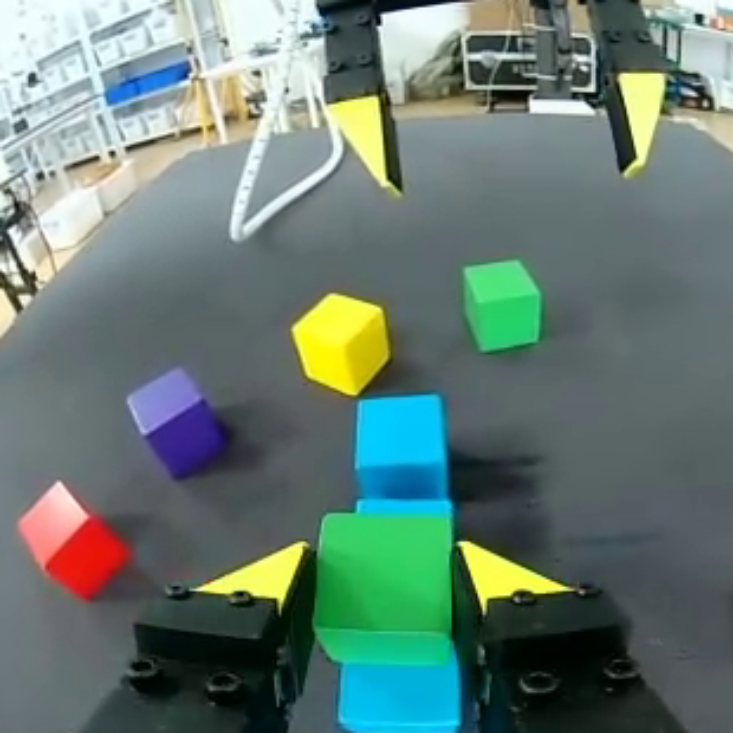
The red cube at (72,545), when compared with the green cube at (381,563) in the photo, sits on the left.
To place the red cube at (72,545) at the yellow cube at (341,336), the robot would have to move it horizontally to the right in the image.
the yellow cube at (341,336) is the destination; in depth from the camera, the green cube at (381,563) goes farther
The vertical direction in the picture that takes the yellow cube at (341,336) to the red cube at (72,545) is down.
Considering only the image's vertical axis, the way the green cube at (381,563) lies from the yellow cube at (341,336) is down.
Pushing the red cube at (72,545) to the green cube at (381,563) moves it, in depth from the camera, closer
